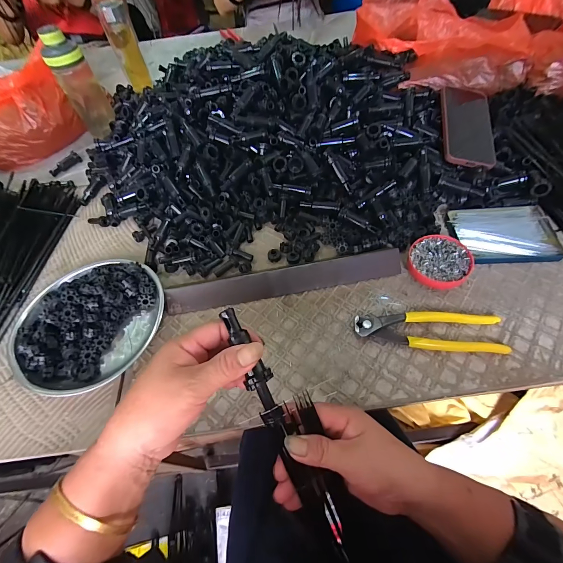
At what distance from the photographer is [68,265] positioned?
1.555 ft

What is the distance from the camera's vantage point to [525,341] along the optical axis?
341 mm

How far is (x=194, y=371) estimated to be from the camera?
0.217 metres

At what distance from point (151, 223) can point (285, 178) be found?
24.3 centimetres

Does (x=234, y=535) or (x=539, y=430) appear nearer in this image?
(x=234, y=535)

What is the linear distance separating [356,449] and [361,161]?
43.4cm

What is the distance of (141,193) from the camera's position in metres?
0.489

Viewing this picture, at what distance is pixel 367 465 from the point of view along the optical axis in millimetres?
239

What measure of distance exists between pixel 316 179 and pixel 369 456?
411 mm

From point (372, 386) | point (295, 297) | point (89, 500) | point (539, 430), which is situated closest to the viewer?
point (89, 500)

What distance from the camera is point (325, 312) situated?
38.5cm

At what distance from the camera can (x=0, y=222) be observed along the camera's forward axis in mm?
475

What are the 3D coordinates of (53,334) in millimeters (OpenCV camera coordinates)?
(-284, 66, 372)

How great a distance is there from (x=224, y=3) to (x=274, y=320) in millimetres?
1459

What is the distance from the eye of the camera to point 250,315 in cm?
39.3

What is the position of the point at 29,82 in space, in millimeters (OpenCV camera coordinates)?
(-503, -398, 596)

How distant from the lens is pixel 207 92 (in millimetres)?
536

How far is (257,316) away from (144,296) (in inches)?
6.13

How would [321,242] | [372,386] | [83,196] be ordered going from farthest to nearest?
[83,196]
[321,242]
[372,386]

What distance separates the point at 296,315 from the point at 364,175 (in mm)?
274

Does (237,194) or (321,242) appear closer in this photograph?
(321,242)

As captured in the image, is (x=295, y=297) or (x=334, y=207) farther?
(x=334, y=207)

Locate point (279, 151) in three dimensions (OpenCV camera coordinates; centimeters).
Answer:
(-0.3, -22.1, 50.7)
